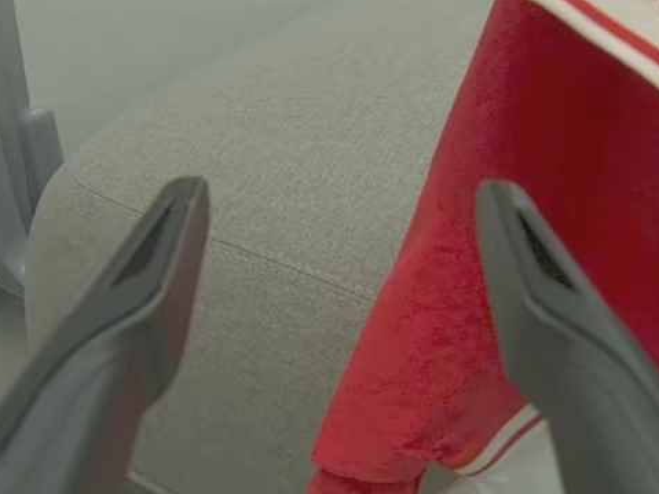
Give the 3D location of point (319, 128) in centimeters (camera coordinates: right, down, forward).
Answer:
(-0.5, -8.3, 45.8)

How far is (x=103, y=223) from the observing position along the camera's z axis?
0.43 metres

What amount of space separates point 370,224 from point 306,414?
112 millimetres

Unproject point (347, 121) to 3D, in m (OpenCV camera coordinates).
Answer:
(0.014, -0.089, 0.464)

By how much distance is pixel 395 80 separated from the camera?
1.730 feet

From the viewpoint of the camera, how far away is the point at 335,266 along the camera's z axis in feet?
1.25

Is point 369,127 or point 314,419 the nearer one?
point 314,419

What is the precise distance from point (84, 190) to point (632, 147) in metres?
0.36

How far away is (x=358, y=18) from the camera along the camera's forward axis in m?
0.66

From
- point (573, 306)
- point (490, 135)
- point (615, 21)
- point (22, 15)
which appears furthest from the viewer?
point (22, 15)

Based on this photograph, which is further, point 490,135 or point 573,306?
point 490,135

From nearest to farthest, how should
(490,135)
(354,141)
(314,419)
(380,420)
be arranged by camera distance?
1. (490,135)
2. (380,420)
3. (314,419)
4. (354,141)

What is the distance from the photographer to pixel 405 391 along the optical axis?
0.25 m

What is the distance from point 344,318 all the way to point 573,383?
297mm

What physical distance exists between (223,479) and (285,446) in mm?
72

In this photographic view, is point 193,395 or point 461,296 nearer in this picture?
point 461,296

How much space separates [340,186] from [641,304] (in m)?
0.22

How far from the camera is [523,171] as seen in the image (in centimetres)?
21.0

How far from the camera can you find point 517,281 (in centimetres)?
8.5

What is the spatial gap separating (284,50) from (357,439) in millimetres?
401

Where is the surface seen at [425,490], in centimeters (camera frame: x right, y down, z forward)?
(5.0, 12.3, 35.9)

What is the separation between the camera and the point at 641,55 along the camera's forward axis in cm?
16.0

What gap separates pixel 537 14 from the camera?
0.19 meters
